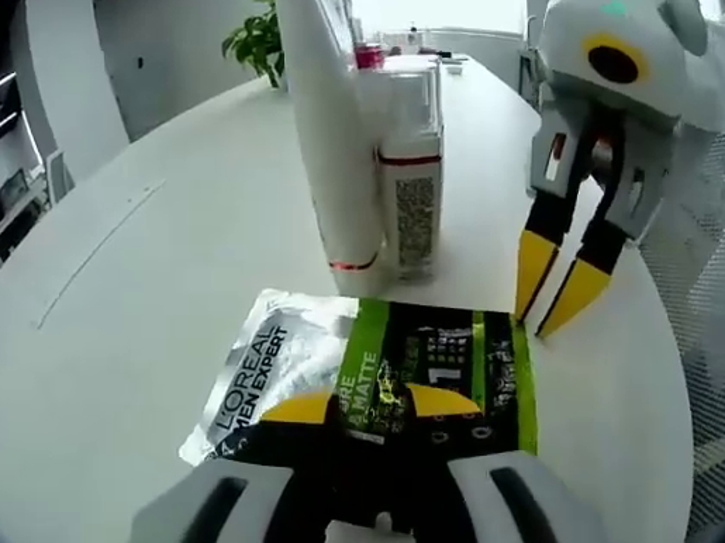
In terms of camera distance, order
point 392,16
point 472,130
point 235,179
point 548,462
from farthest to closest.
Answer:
point 392,16
point 472,130
point 235,179
point 548,462

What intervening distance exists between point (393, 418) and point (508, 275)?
11.6 centimetres

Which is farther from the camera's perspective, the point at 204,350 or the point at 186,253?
the point at 186,253

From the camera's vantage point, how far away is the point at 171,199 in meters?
0.32

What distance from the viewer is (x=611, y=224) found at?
0.340 ft

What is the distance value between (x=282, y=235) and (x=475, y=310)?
0.15 m

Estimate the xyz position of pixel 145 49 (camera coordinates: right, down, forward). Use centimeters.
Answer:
(-220.9, -220.5, 176.9)

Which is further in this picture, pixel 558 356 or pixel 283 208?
pixel 283 208

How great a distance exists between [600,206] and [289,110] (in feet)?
1.90

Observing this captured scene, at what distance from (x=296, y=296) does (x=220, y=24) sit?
111.79 inches

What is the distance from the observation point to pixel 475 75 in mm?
701

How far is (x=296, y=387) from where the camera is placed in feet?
0.45

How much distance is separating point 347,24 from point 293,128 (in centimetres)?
37.2

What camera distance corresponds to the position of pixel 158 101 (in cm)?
221.2

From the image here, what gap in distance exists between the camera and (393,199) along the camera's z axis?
13.3cm

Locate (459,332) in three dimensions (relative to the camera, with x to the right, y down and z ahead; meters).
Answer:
(0.051, 0.033, 0.149)

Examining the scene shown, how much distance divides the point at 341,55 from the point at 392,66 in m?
0.04

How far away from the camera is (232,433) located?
12.0 cm

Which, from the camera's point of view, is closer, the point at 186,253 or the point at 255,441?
the point at 255,441

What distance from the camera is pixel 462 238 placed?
0.674 feet

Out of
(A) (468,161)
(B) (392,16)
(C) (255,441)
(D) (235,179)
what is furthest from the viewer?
(B) (392,16)

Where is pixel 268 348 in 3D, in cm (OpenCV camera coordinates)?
(-5.1, 4.3, 15.5)

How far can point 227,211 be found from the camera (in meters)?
0.27
